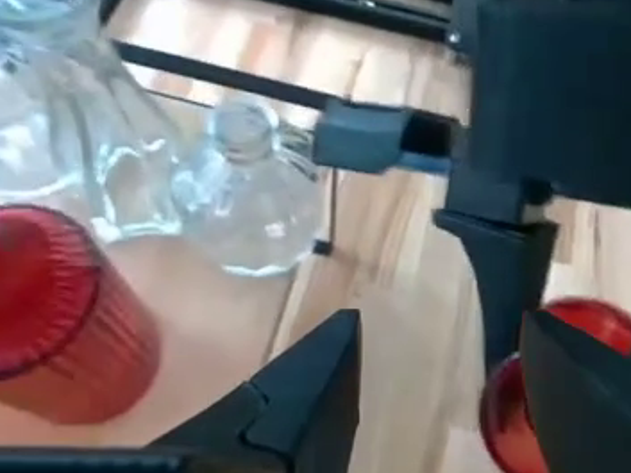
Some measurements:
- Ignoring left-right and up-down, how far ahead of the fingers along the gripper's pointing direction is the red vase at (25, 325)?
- 4.9 cm
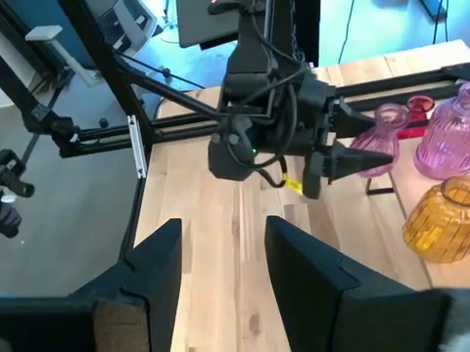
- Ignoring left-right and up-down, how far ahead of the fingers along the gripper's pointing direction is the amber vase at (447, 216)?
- 18.7 cm
